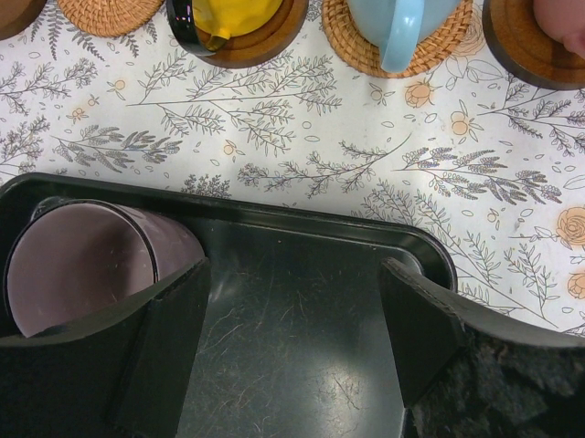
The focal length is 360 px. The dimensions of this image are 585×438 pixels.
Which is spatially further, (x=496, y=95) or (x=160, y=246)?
(x=496, y=95)

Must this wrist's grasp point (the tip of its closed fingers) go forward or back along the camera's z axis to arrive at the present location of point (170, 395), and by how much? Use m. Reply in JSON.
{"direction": "back", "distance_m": 0.045}

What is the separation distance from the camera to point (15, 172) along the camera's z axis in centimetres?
29.2

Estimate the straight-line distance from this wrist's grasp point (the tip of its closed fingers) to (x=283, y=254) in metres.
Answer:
0.11

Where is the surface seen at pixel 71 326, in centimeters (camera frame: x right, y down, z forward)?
(-5.1, 2.4, 8.1)

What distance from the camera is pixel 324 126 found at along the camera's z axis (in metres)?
0.27

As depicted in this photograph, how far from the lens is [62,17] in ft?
0.97

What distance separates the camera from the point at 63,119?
290 millimetres

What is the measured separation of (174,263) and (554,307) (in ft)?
0.82

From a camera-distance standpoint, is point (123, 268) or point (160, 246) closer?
point (160, 246)

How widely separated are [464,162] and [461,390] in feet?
0.69

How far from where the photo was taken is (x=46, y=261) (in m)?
0.21

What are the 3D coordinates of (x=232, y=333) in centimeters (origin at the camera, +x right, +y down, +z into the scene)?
(-4.7, 8.2, 26.4)

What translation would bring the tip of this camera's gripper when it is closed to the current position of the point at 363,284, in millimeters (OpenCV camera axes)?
(49, 25, 105)

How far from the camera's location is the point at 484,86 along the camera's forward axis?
0.25m

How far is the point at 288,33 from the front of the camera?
26.0 centimetres

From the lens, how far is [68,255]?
225 mm

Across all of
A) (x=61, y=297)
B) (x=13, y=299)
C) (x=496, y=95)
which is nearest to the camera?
(x=13, y=299)

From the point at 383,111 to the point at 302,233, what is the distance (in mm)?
107

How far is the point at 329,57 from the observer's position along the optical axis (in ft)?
0.88

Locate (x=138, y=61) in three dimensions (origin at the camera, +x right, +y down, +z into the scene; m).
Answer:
(-0.126, -0.130, 0.285)

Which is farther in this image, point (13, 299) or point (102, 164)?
point (102, 164)

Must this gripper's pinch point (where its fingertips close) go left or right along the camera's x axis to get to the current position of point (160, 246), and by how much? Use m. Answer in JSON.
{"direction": "left", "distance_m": 0.075}

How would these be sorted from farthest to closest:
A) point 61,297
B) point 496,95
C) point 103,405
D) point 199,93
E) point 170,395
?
point 199,93 > point 496,95 > point 61,297 > point 170,395 > point 103,405

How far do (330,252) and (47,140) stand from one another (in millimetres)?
248

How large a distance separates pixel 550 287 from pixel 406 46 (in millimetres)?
191

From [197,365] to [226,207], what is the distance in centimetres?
12.1
